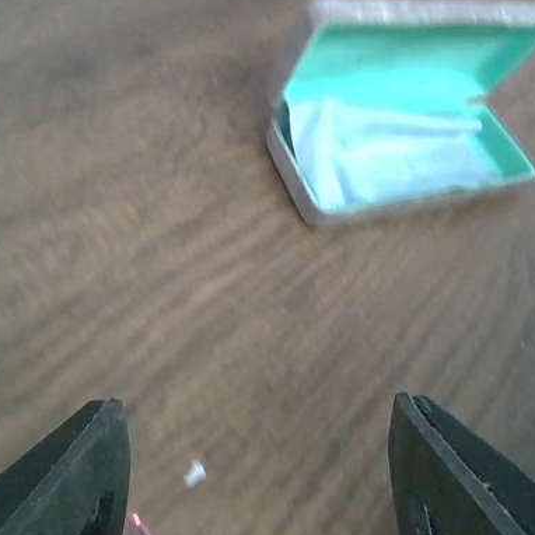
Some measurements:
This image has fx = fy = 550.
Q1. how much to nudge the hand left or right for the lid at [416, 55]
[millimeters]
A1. Right by 88 millimeters

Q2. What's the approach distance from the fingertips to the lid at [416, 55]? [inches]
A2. 9.6 inches

